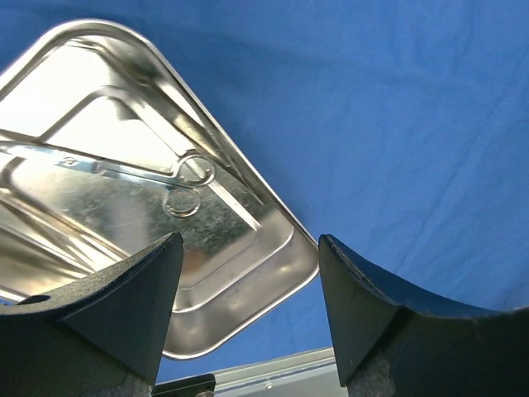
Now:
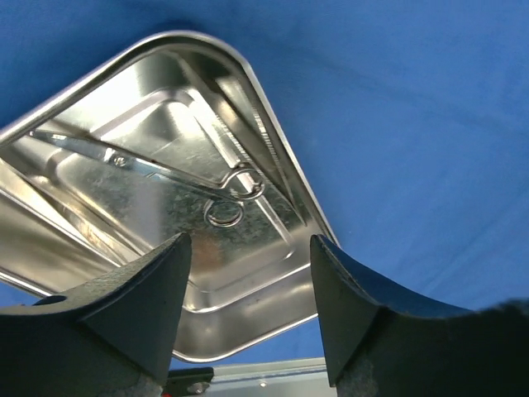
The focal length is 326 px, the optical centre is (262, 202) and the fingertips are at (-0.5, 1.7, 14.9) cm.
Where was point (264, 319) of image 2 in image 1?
[244, 307]
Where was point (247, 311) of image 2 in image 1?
[228, 302]
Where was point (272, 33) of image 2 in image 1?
[183, 21]
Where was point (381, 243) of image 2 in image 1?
[346, 216]
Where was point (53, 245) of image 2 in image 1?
[20, 255]
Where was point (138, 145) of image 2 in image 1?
[84, 144]
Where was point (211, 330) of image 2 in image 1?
[195, 326]
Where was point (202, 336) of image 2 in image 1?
[187, 333]
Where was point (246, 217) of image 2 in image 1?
[204, 204]
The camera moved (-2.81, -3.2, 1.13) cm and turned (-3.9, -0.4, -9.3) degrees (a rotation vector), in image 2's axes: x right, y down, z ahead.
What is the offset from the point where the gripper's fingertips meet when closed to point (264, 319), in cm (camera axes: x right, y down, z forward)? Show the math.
Same point in image 1: (244, 307)
Lens distortion: small
With the camera's turn undone = (244, 307) rotated by (3.9, 0.4, 9.3) degrees = (232, 279)
Disparity in y = 279 − 319 = -40 px
Pixels from centre = 279 − 202 = 77 px
Depth = (focal length × move down − pixels from centre × move ahead) ÷ disparity = (326 × (-3.2) − 77 × 1.13) ÷ (-40) = (-1043.2 − 87.01) ÷ (-40) = -1130.21 ÷ (-40) = 28.3 cm
Right of the camera = (x − centre x) × depth ÷ focal length = (264 − 262) × 28.3 ÷ 326 = 0.2 cm
Down from the camera = (y − centre y) × depth ÷ focal length = (319 − 202) × 28.3 ÷ 326 = 10.2 cm
Offset = (right, down, depth) − fingertips = (0.2, 10.2, 28.3) − (-0.5, 1.7, 14.9) = (0.7, 8.5, 13.4) cm
Between the fingers? no
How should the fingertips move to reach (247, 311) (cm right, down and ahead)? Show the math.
Same point in image 1: (228, 302)
Lens distortion: small
With the camera's turn undone = (228, 302) rotated by (3.9, 0.4, 9.3) degrees = (217, 272)
Disparity in y = 272 − 311 = -39 px
Pixels from centre = 272 − 202 = 70 px
Depth = (focal length × move down − pixels from centre × move ahead) ÷ disparity = (326 × (-3.2) − 70 × 1.13) ÷ (-39) = (-1043.2 − 79.1) ÷ (-39) = -1122.3 ÷ (-39) = 28.8 cm
Right of the camera = (x − centre x) × depth ÷ focal length = (247 − 262) × 28.8 ÷ 326 = -1.3 cm
Down from the camera = (y − centre y) × depth ÷ focal length = (311 − 202) × 28.8 ÷ 326 = 9.6 cm
Offset = (right, down, depth) − fingertips = (-1.3, 9.6, 28.8) − (-0.5, 1.7, 14.9) = (-0.8, 7.9, 13.9) cm
Between the fingers? no
